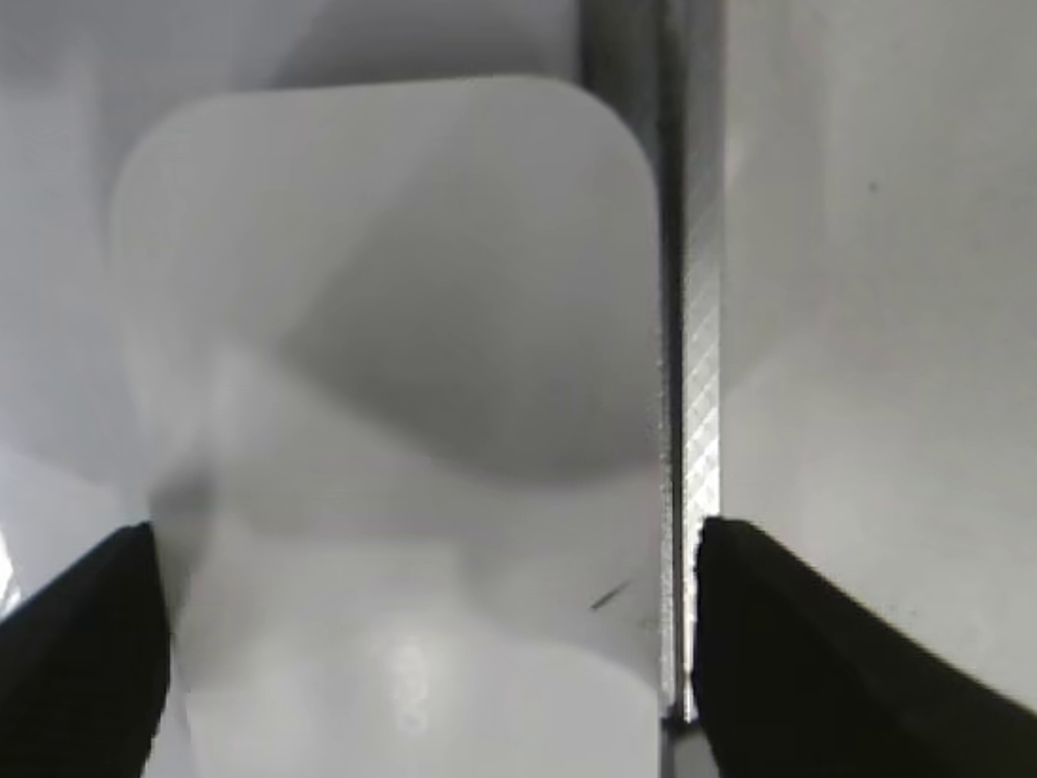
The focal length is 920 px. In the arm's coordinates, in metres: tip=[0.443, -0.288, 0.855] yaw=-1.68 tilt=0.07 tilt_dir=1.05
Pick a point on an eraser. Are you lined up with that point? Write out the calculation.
Eraser: pixel (397, 442)
Spot straight below the gripper: (427, 581)
Offset right in the image ≈ -0.003 m
Offset up in the image ≈ 0.024 m
Image right, in the arm's axes = (cos(yaw), sin(yaw)) = (cos(-1.68), sin(-1.68)) = (-0.109, -0.994)
Image up, in the arm's axes = (-sin(yaw), cos(yaw)) = (0.994, -0.109)
Move = offset right × image right + offset up × image up = -0.003 × (-0.109, -0.994) + 0.024 × (0.994, -0.109) = (0.024, 0.000) m
New position = tip + move = (0.443, -0.288) + (0.024, 0.000) = (0.467, -0.288) m
Distance to move = √(0.024² + 0.000²) = 0.024 m
Lined up (within 0.02 m)? 0.024 ≥ 0.02, so no
